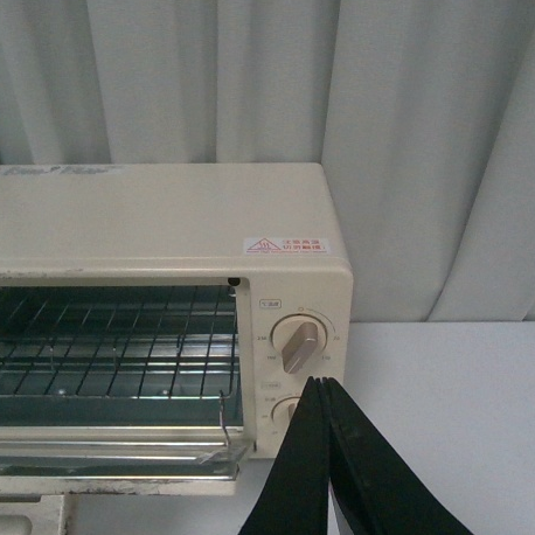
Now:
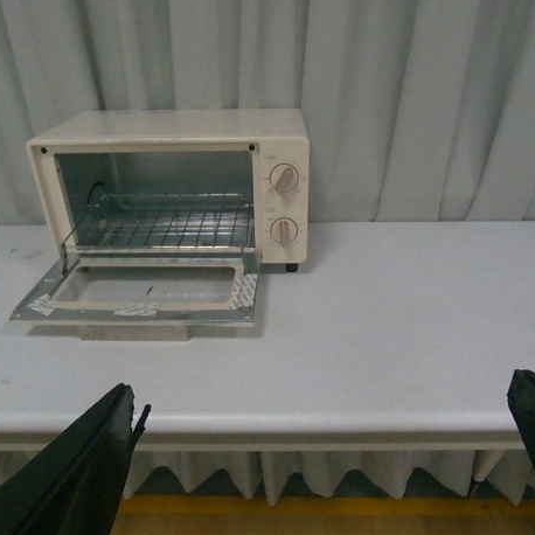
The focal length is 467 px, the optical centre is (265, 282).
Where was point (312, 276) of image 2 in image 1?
hidden
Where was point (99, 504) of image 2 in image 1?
on the gripper
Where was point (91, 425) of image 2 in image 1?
on the gripper
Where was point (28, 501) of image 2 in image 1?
on the gripper
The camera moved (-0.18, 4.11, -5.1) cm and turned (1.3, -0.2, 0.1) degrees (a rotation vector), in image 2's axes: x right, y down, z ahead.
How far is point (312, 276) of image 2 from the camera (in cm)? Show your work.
Match in image 1: hidden, so can't triangulate
Depth: about 68.8 cm
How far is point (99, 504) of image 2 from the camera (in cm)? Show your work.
Match in image 1: it moves with the camera, so can't triangulate
Depth: about 8.0 cm
